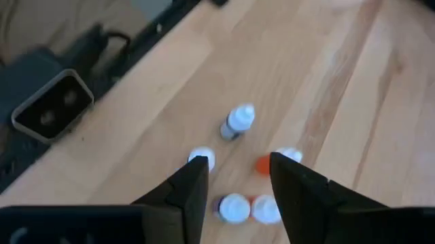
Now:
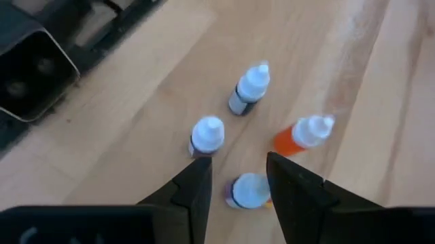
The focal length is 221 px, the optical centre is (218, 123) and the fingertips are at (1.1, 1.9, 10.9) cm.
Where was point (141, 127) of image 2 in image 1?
[144, 149]
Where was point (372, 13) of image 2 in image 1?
[352, 50]
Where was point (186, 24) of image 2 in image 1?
[187, 55]
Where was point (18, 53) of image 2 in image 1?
[53, 92]
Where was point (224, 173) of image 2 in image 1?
[214, 189]
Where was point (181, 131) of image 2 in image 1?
[179, 154]
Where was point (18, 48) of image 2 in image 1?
[53, 88]
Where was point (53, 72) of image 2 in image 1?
[75, 101]
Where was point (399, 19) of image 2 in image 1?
[374, 55]
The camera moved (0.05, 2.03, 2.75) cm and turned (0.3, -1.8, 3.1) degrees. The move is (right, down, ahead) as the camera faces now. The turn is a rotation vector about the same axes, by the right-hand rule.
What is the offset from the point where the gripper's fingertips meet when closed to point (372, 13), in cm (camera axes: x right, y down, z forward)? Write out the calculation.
Match in image 1: (352, 50)
Lens distortion: small
With the camera's turn undone = (352, 50) rotated by (-0.3, 1.8, -3.1) degrees = (357, 42)
Shift in y = 42 - 13 = 29 px
Pixels from centre = 42 - 123 = -81 px
Depth = (focal length × move down - pixels from centre × move ahead) / shift = (221 × 2.03 - (-81) × 2.75) / 29 = (448.63 - (-222.75)) / 29 = 671.38 / 29 = 23.2 cm
Right of the camera ≈ 16.4 cm
Down from the camera ≈ -11.7 cm
Offset = (right, down, depth) - fingertips = (16.4, -11.7, 23.2) - (1.1, 1.9, 10.9) = (15.3, -13.6, 12.3) cm
Between the fingers? no
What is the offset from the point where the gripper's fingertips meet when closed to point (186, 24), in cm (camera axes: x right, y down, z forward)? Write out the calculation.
Match in image 1: (187, 55)
Lens distortion: small
With the camera's turn undone = (187, 55) rotated by (-0.3, 1.8, -3.1) degrees = (191, 58)
Shift in y = 58 - 24 = 34 px
Pixels from centre = 58 - 123 = -65 px
Depth = (focal length × move down - pixels from centre × move ahead) / shift = (221 × 2.03 - (-65) × 2.75) / 34 = (448.63 - (-178.75)) / 34 = 627.38 / 34 = 18.5 cm
Right of the camera = (x - centre x) × depth / focal length = (186 - 218) × 18.5 / 221 = -2.7 cm
Down from the camera = (y - centre y) × depth / focal length = (24 - 123) × 18.5 / 221 = -8.3 cm
Offset = (right, down, depth) - fingertips = (-2.7, -8.3, 18.5) - (1.1, 1.9, 10.9) = (-3.8, -10.2, 7.6) cm
Between the fingers? no
